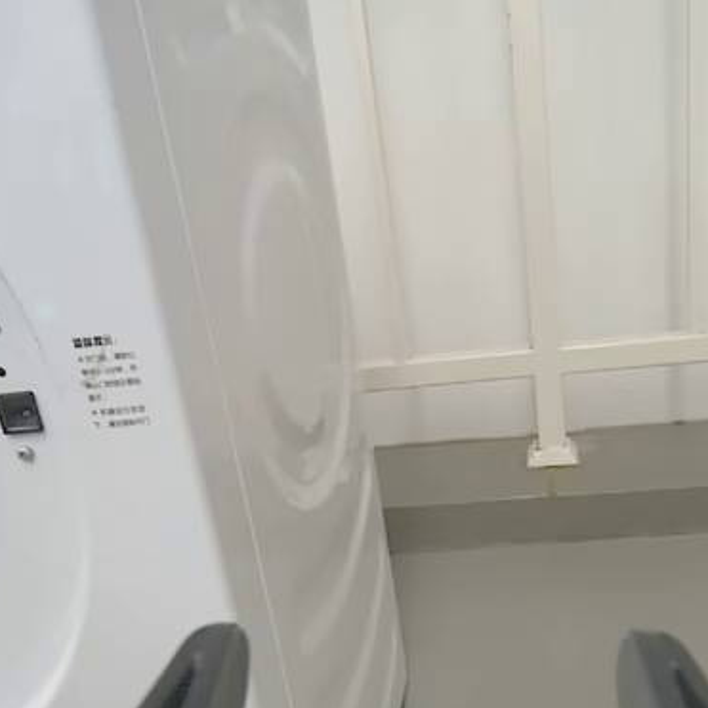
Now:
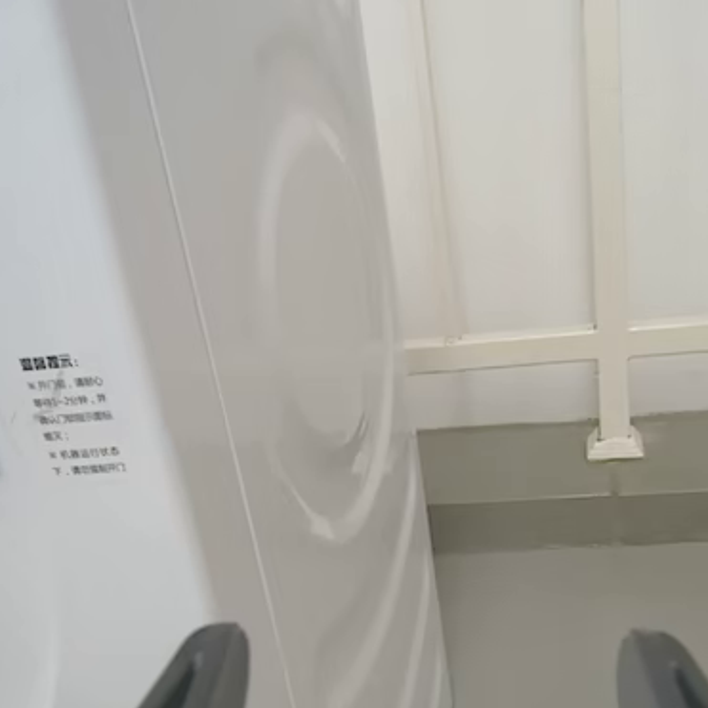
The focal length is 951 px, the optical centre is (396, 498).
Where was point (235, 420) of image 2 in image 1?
[228, 393]
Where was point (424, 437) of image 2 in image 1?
[380, 451]
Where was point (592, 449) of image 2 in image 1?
[531, 457]
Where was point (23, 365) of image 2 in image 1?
[75, 343]
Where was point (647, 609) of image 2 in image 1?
[583, 595]
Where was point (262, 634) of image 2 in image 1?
[249, 562]
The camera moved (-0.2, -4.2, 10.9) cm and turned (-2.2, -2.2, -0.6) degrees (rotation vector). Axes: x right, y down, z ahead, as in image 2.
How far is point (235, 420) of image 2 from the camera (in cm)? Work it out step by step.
In image 1: (228, 393)
Lens distortion: small
With the camera's turn undone = (228, 393) rotated by (2.2, 2.2, 0.6) degrees = (266, 355)
Shift in y = 355 - 420 = -65 px
Pixels from centre = 355 - 498 = -143 px
Depth = (focal length · move down - pixels from centre · move ahead) / shift = (951 · (-4.2) - (-143) · 10.9) / (-65) = (-3994.2 - (-1558.7)) / (-65) = -2435.5 / (-65) = 37.5 cm
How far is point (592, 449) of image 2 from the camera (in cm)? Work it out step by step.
In image 1: (531, 457)
Lens distortion: small
With the camera's turn undone = (531, 457) rotated by (2.2, 2.2, 0.6) degrees = (569, 422)
Shift in y = 422 - 449 = -27 px
Pixels from centre = 422 - 498 = -76 px
Depth = (focal length · move down - pixels from centre · move ahead) / shift = (951 · (-4.2) - (-76) · 10.9) / (-27) = (-3994.2 - (-828.4)) / (-27) = -3165.8 / (-27) = 117.3 cm
